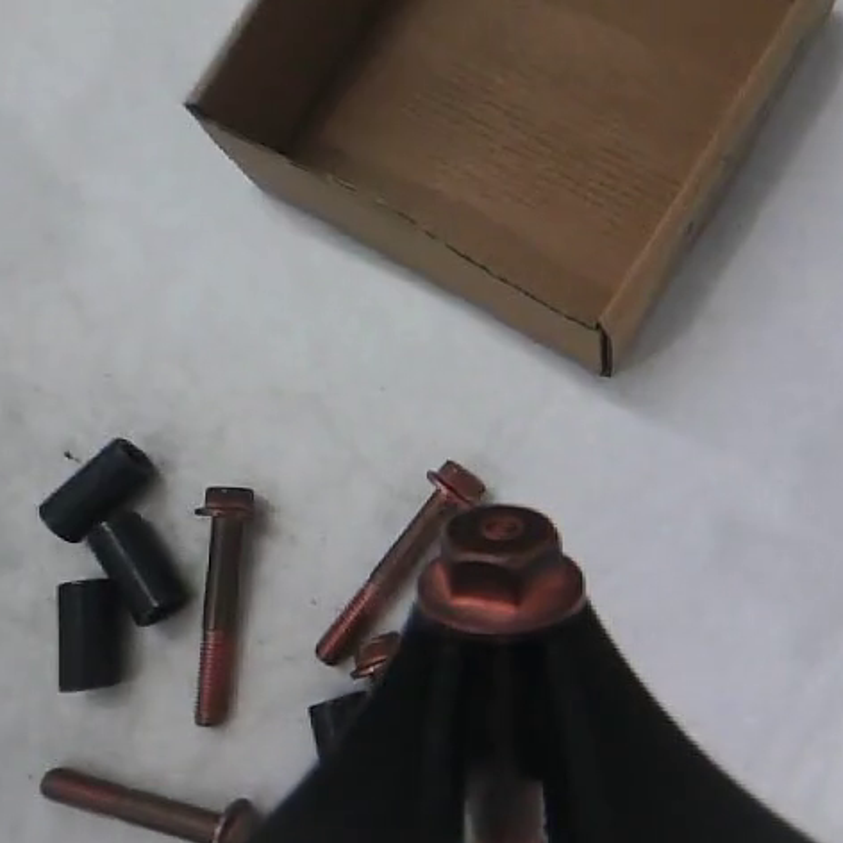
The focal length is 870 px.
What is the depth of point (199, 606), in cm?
28.3
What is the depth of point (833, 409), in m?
0.266
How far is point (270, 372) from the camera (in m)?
0.294
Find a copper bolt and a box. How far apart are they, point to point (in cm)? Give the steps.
Copper bolt: pixel (459, 490), depth ≈ 27.1 cm
Box: pixel (534, 152), depth ≈ 29.8 cm
Gap across the image ≈ 11.4 cm
Depth gap = 29.8 - 27.1 = 2.7 cm
Distance = sqrt(gap across the image^2 + depth gap^2) = sqrt(11.4^2 + 2.7^2) = 11.7 cm
